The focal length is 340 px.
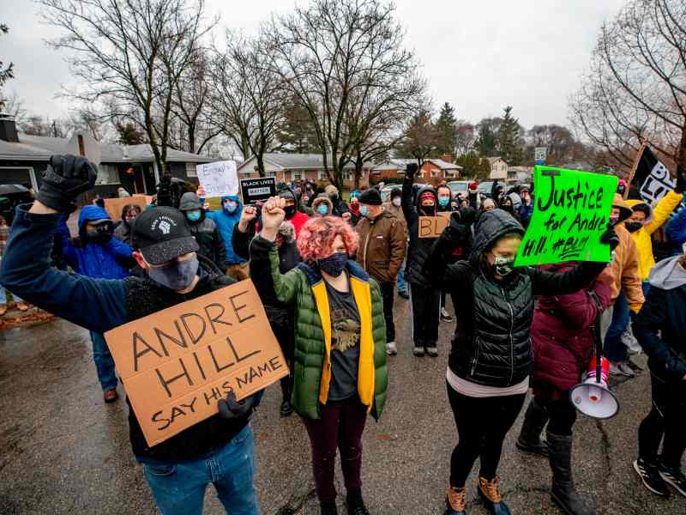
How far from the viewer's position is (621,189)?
7.48 meters

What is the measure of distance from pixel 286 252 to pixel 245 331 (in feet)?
5.98

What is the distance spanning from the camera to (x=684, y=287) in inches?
86.5

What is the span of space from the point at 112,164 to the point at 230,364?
3397cm

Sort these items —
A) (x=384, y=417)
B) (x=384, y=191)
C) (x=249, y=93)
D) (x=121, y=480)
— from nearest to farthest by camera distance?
(x=121, y=480)
(x=384, y=417)
(x=384, y=191)
(x=249, y=93)

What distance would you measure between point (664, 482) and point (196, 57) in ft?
78.8

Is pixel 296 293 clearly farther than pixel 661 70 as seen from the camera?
No

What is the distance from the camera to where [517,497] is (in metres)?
2.57

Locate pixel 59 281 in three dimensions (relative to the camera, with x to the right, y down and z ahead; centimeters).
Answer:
(-120, 10, 148)

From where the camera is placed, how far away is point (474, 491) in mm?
2652

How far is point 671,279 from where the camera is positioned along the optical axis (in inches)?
88.2

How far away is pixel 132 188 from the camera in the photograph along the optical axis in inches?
1217

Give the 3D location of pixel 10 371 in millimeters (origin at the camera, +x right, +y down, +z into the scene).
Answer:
(-4487, 1536, 4746)

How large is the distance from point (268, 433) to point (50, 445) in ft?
6.81

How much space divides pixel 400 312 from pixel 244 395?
4.95 m

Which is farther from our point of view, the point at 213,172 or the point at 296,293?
the point at 213,172

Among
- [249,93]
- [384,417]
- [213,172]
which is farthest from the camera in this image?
[249,93]

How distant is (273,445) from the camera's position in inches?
126

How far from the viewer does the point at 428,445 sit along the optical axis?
10.1 feet

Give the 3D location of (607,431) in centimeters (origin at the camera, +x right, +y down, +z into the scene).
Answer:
(252, 165, 320)

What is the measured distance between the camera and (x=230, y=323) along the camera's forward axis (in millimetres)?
1833

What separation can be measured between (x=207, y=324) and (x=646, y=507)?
3307 millimetres

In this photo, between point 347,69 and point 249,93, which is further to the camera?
point 249,93
